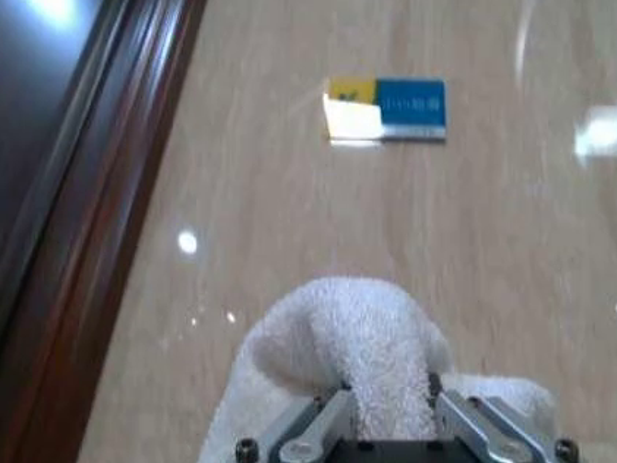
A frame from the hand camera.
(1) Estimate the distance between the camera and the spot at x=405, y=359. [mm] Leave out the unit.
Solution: 197
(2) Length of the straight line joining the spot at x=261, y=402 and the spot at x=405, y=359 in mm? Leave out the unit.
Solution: 67
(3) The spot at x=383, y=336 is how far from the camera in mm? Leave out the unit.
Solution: 204
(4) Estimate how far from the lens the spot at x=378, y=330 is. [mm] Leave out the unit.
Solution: 205
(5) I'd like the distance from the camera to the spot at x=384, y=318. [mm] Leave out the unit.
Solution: 208
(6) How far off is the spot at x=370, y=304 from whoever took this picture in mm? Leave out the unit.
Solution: 215
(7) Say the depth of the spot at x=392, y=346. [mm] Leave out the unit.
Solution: 201
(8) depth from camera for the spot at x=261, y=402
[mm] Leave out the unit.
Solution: 219
